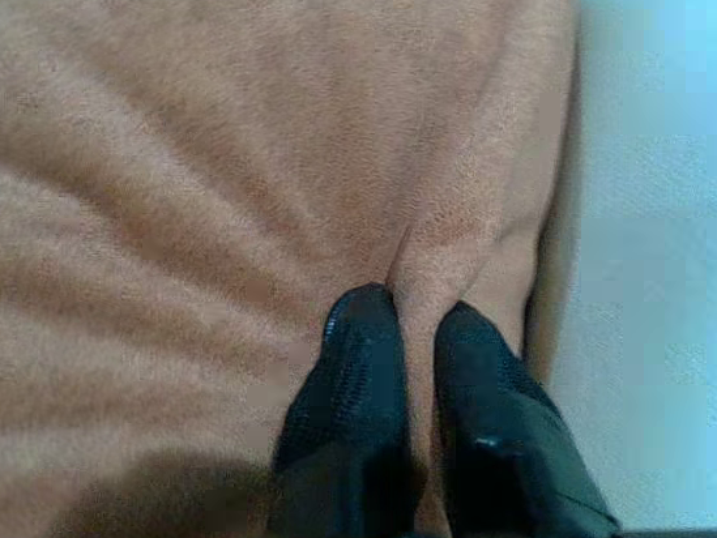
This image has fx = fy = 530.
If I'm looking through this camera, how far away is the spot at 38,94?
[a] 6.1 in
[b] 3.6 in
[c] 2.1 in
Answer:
b
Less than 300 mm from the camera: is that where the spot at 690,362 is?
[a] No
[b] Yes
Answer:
b
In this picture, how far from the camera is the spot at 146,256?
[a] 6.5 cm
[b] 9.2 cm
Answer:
b
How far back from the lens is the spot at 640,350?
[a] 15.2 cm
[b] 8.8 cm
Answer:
a
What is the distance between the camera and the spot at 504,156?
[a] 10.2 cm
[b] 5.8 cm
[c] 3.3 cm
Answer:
a
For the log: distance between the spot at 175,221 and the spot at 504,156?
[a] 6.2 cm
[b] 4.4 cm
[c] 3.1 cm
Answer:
a
